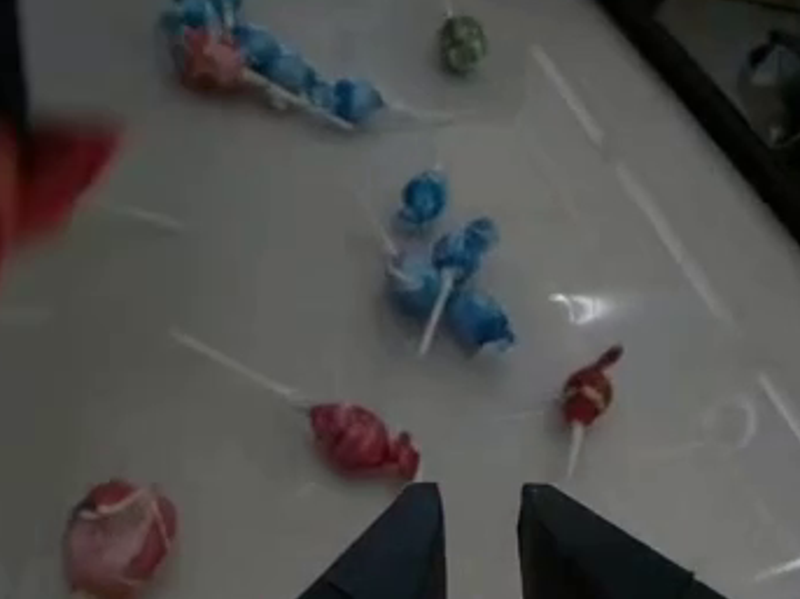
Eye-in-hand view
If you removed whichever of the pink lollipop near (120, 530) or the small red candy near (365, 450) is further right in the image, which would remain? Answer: the pink lollipop
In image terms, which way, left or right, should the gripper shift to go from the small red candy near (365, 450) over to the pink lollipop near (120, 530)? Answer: left
